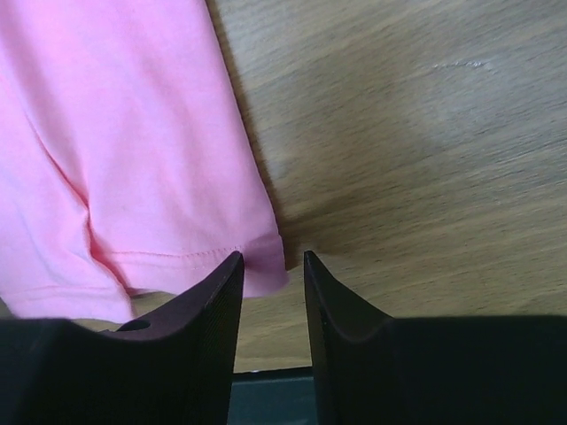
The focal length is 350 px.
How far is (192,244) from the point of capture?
0.16m

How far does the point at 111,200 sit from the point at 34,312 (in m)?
0.12

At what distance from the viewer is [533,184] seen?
0.12 meters

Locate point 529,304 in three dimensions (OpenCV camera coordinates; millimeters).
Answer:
(101, 37, 143)

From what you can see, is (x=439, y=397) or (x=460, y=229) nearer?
(x=439, y=397)

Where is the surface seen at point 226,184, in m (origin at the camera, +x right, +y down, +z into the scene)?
(-0.025, -0.012, 0.145)

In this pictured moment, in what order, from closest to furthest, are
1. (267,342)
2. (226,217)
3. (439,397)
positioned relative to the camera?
1. (439,397)
2. (226,217)
3. (267,342)

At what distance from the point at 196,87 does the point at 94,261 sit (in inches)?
4.28

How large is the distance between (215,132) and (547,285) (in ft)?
0.47

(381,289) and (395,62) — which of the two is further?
(381,289)

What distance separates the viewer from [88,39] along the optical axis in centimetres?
13.5

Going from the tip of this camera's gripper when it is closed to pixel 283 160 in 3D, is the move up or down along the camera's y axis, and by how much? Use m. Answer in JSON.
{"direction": "up", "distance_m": 0.041}

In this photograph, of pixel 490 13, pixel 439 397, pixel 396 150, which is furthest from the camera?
pixel 396 150

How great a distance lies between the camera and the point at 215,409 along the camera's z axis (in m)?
0.09

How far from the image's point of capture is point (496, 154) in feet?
0.39

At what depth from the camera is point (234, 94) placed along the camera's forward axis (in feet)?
0.43

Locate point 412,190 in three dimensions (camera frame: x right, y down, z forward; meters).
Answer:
(0.048, -0.009, 0.133)

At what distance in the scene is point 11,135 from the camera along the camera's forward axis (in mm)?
166

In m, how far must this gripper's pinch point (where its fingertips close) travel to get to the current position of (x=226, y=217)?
0.03

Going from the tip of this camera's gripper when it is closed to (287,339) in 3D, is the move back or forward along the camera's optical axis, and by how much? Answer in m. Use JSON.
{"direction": "forward", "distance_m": 0.039}

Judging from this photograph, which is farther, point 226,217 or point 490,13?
point 226,217

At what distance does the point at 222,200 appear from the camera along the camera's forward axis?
0.487 feet

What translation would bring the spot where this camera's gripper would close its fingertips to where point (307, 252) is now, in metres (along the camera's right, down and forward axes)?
(0.015, -0.003, 0.001)

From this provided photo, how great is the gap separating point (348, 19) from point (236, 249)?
0.10 m

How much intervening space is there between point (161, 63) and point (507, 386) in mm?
140

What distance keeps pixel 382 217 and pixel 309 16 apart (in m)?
0.08

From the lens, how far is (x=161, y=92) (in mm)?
135
